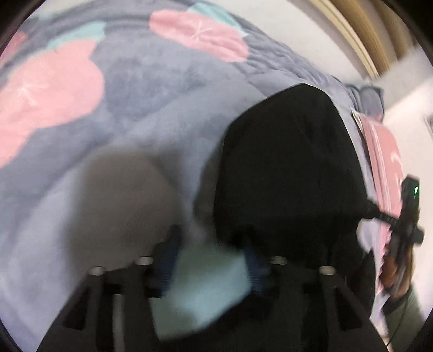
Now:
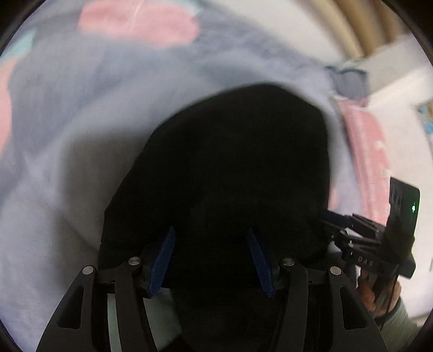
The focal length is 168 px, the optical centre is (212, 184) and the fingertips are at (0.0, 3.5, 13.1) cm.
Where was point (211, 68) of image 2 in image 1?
[262, 84]
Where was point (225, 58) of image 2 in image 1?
[270, 77]
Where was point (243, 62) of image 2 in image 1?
[283, 81]
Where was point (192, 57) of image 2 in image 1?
[247, 74]
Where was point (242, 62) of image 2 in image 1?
[283, 81]
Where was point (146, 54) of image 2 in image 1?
[212, 66]
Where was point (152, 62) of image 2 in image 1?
[217, 74]
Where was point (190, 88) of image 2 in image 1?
[248, 100]
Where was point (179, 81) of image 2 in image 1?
[240, 93]
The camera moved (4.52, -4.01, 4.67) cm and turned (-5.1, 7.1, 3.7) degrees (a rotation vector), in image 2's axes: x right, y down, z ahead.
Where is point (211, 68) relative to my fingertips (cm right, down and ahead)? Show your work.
Same point in image 1: (262, 84)
Lens distortion: too large to triangulate
Estimated depth ≈ 18.6 cm
Right of the camera ≈ -0.2 cm
Down from the camera ≈ -15.5 cm
Offset = (right, down, depth) - fingertips = (-0.2, -15.5, 18.6) - (0.0, 3.5, 13.1) = (-0.2, -19.0, 5.5) cm
Between the fingers? no
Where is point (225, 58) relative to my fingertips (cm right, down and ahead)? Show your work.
Same point in image 1: (270, 77)
Lens distortion: too large to triangulate
Estimated depth ≈ 20.7 cm
Right of the camera ≈ 2.0 cm
Down from the camera ≈ -19.7 cm
Offset = (right, down, depth) - fingertips = (2.0, -19.7, 20.7) - (0.0, 3.5, 13.1) = (2.0, -23.2, 7.6) cm
Between the fingers? no
